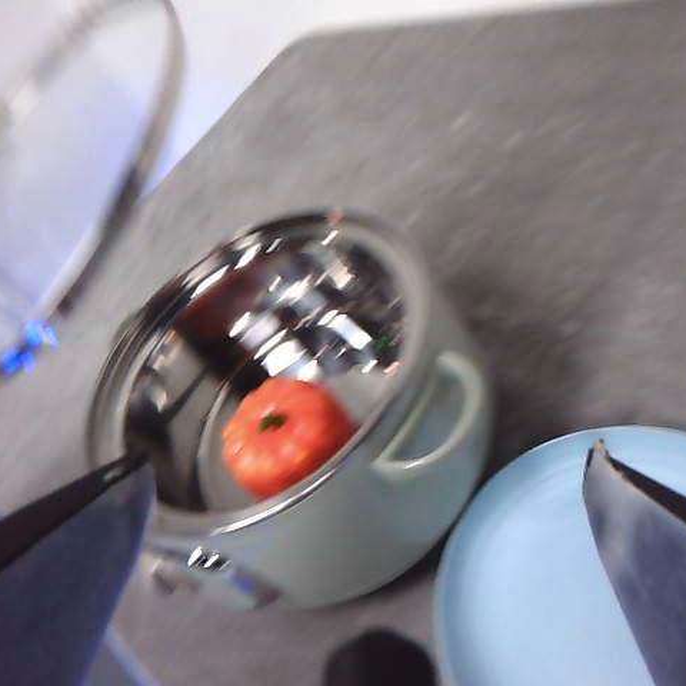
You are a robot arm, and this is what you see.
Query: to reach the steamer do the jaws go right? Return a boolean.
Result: false
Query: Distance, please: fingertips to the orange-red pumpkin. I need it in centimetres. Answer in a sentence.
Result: The distance separating the orange-red pumpkin from the fingertips is 25.6 centimetres.
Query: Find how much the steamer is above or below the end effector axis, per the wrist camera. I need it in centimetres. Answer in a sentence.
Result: In the end effector frame, the vertical misalignment between the approach axis and the steamer is 10.2 centimetres down.
